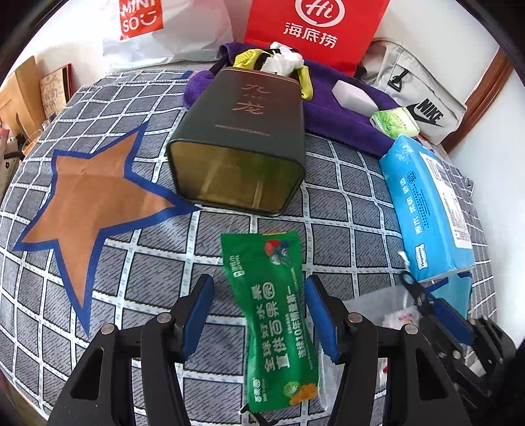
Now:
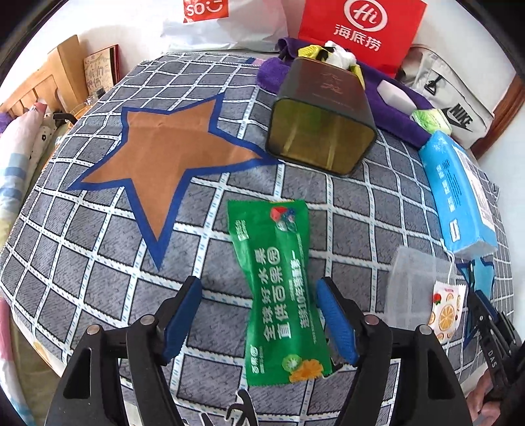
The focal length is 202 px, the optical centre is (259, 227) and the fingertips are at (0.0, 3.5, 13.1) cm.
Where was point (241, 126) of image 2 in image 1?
[156, 166]
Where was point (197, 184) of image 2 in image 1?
[109, 246]
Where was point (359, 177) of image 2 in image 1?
[296, 211]
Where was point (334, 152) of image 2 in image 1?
[262, 186]
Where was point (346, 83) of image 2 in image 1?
[274, 96]
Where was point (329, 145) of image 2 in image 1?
[257, 179]
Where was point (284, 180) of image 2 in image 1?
[198, 232]
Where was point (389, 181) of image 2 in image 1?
[337, 209]
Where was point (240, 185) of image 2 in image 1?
[150, 244]
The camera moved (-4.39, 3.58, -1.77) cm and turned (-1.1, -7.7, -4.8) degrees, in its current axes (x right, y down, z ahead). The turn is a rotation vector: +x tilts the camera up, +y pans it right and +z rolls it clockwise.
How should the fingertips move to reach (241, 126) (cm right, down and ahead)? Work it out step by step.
In image 1: (156, 166)
Lens distortion: too large to triangulate
Estimated depth ≈ 17.6 cm
Right of the camera ≈ -1.7 cm
Down from the camera ≈ -9.7 cm
From the fingertips = (right, down, depth) - fingertips = (-1.7, -9.7, 17.6) - (0.0, 3.5, 13.1) = (-1.7, -13.2, 4.5) cm
Would the fingertips close on that exact spot? no
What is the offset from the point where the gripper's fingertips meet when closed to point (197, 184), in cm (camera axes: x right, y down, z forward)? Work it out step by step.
In image 1: (109, 246)
Lens distortion: too large to triangulate
Estimated depth ≈ 14.6 cm
Right of the camera ≈ -4.7 cm
Down from the camera ≈ -3.3 cm
From the fingertips = (right, down, depth) - fingertips = (-4.7, -3.3, 14.6) - (0.0, 3.5, 13.1) = (-4.7, -6.8, 1.5) cm
Would the fingertips close on that exact spot? no
